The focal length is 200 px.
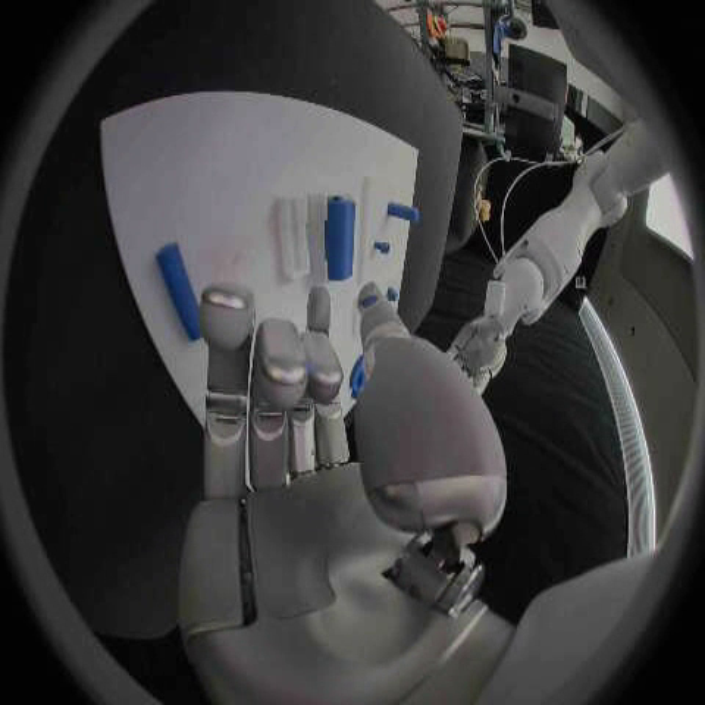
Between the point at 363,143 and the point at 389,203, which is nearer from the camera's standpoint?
the point at 363,143

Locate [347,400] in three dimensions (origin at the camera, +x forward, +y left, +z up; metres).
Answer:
(0.367, 0.003, -0.072)

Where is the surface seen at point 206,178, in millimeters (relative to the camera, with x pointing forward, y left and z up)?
(85, 88, 86)

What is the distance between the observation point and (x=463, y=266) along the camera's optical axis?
190.7 cm

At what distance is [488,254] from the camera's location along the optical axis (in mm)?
2215

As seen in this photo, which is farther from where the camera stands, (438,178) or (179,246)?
(438,178)

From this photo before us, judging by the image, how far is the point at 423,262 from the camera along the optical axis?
1.592 feet

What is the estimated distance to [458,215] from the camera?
1.141 m

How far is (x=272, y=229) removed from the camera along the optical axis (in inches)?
5.44

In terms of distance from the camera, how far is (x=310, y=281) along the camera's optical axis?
0.628 feet

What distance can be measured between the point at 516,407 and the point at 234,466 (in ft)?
4.159

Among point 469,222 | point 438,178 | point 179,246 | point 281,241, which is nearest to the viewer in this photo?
point 179,246

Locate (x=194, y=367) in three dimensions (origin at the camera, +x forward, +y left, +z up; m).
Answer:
(0.123, 0.117, -0.010)

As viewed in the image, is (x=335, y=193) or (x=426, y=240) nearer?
(x=335, y=193)

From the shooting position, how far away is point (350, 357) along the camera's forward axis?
1.047 ft

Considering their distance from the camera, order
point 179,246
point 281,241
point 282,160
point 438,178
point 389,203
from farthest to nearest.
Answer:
point 438,178 > point 389,203 > point 281,241 > point 282,160 > point 179,246

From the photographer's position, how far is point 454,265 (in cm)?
190.6

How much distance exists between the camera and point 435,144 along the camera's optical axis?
0.305 metres

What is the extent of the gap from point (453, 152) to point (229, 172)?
0.592 metres

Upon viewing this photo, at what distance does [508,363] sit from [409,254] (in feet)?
3.839

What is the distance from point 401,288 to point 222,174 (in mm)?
377

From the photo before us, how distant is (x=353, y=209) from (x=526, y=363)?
153.4 cm

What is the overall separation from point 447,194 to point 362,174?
17.73 inches
